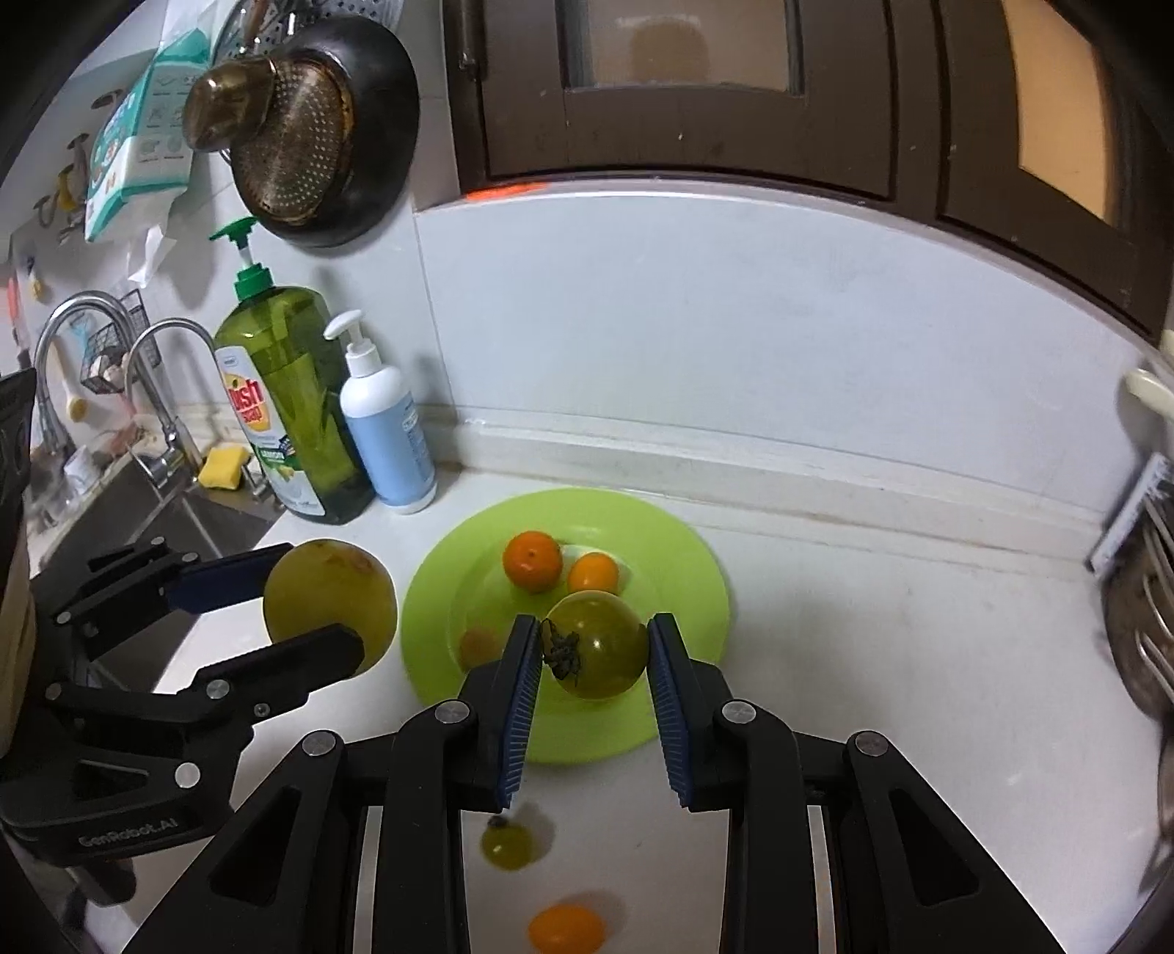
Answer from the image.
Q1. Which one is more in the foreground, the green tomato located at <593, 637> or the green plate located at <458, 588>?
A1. green tomato

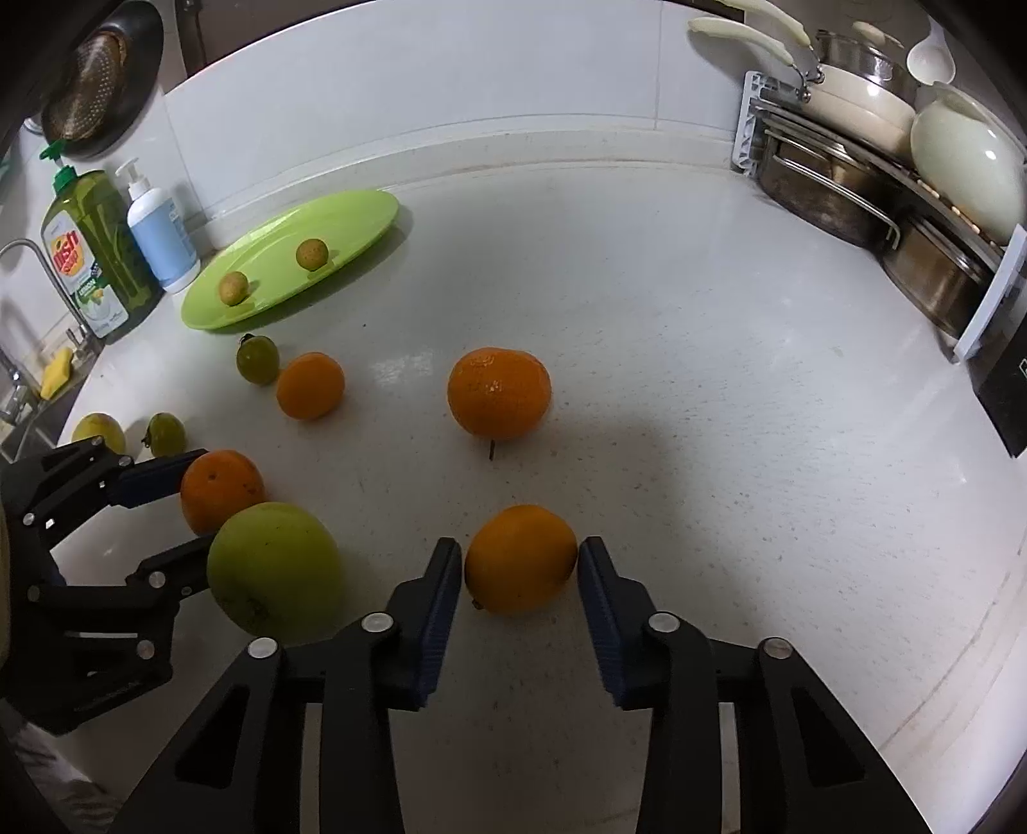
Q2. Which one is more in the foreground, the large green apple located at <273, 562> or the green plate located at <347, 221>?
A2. large green apple

